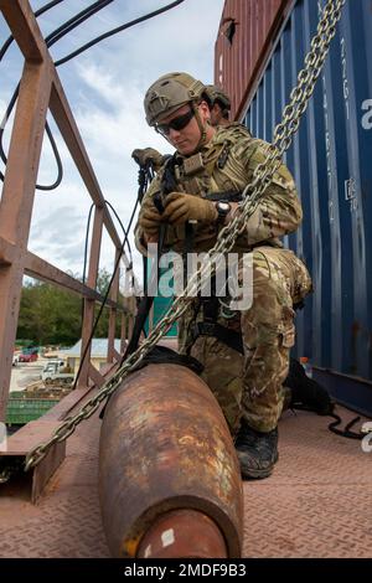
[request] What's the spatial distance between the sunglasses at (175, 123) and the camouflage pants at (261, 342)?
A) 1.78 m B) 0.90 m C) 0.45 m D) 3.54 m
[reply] B
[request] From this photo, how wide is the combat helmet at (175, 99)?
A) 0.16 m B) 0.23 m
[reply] B
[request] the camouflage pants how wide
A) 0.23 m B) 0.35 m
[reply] B
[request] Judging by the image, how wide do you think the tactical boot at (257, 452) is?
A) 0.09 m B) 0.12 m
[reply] B
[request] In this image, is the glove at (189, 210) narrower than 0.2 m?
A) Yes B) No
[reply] A
